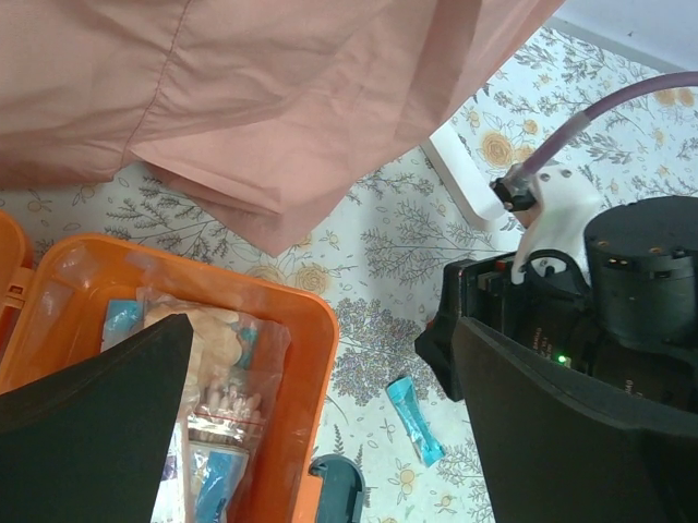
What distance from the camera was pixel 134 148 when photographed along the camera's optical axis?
10.18 inches

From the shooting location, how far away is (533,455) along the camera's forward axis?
9.4 cm

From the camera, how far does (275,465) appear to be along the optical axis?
0.292 metres

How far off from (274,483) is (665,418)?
25.4 cm

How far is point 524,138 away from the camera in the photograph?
513 mm

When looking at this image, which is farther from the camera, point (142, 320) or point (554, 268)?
point (142, 320)

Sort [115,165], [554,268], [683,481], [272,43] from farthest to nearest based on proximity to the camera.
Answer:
[554,268], [115,165], [272,43], [683,481]

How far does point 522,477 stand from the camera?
100 millimetres

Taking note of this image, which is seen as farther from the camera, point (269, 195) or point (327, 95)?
point (269, 195)

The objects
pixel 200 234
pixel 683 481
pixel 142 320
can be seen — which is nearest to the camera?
pixel 683 481

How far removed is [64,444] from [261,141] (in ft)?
0.780

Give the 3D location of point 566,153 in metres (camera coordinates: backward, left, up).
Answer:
(-0.531, -0.242, 0.121)

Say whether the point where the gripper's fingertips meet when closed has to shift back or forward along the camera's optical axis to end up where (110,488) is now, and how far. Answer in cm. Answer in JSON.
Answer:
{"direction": "back", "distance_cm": 5.7}

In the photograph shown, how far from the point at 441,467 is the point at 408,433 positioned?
0.145 ft

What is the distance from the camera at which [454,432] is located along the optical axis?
0.416 metres

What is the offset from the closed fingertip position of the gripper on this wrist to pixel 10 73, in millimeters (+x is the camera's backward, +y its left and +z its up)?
(-20, 119, 91)

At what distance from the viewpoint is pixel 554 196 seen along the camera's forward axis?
0.283 metres

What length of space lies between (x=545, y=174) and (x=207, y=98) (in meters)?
0.204

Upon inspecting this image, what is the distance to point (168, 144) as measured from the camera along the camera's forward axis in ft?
0.862

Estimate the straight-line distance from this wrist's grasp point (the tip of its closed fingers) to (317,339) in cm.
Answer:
14.1

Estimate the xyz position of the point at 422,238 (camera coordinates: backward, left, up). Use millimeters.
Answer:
(-444, -69, 22)

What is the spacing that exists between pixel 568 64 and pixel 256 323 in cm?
47.8

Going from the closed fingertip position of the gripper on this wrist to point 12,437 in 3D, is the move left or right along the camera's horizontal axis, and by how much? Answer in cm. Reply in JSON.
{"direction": "left", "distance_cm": 3.9}

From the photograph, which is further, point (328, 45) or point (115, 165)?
point (115, 165)

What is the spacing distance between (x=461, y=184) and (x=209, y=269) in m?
0.279

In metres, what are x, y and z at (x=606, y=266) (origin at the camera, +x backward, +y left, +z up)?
(-0.211, -0.114, -0.002)

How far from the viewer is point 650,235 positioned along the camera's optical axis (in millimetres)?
205
